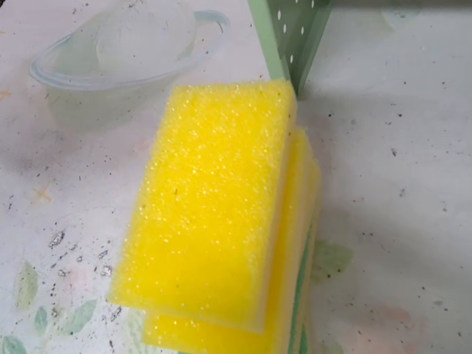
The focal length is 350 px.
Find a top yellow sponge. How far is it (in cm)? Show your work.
Location: (202, 230)
Edge pixels: (185, 316), (229, 84)
Apparent size = √((229 − 185)² + (316 − 84)²) = 236 px
Actual size ≈ 11.1 cm
Depth = focal length × actual size / apparent size = 350 × 11.1 / 236 = 16.5 cm
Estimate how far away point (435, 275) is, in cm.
21.8
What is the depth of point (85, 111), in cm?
38.9
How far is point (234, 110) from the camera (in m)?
0.177
